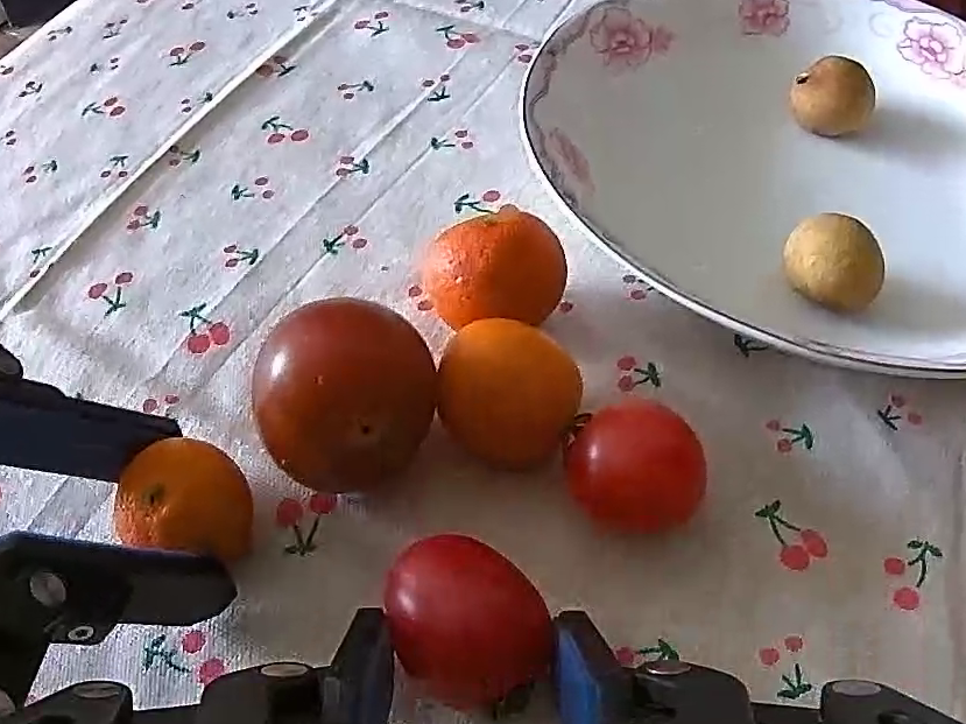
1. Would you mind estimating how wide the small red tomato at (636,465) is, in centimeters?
3.0 centimeters
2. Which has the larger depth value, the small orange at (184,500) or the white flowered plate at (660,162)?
The white flowered plate
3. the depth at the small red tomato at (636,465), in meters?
0.171 meters
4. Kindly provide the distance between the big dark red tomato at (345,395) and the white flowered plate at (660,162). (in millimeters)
129 millimeters
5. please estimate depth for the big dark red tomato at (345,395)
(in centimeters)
17.4 centimeters
